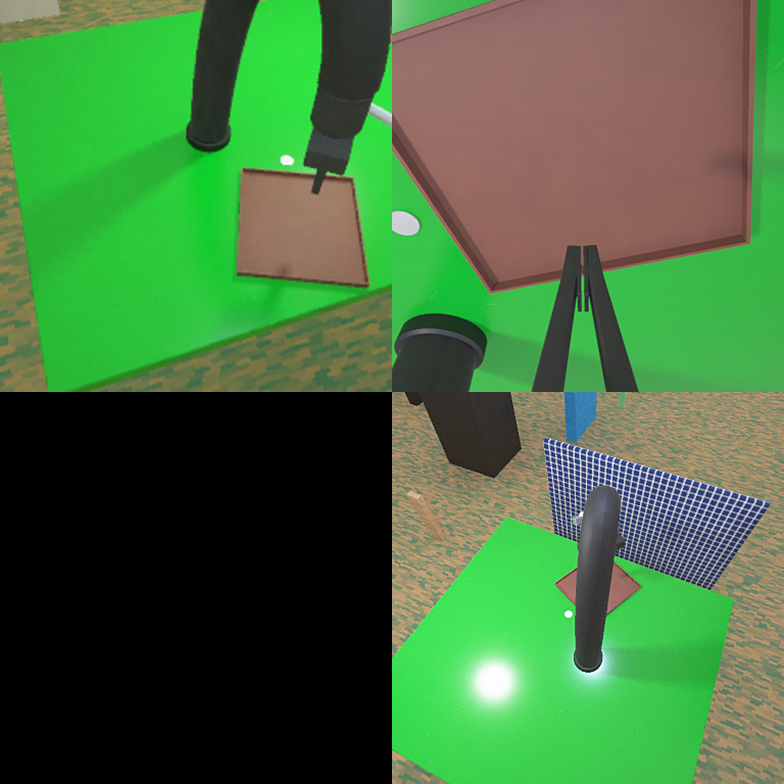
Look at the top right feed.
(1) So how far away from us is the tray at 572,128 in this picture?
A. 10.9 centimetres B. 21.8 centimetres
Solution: B
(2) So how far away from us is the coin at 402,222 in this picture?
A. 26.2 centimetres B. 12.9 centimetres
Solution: A
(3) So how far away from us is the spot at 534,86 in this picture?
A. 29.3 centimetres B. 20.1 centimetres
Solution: B
